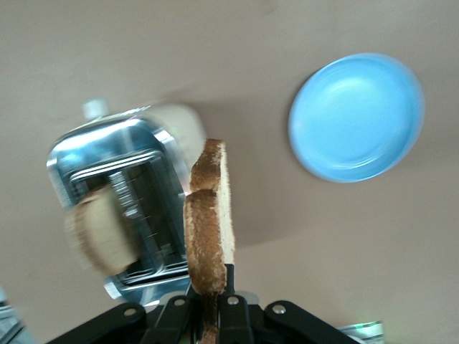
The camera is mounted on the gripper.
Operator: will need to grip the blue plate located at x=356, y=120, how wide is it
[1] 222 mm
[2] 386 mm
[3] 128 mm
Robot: 1
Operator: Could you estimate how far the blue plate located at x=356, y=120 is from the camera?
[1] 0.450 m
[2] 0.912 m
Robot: 1
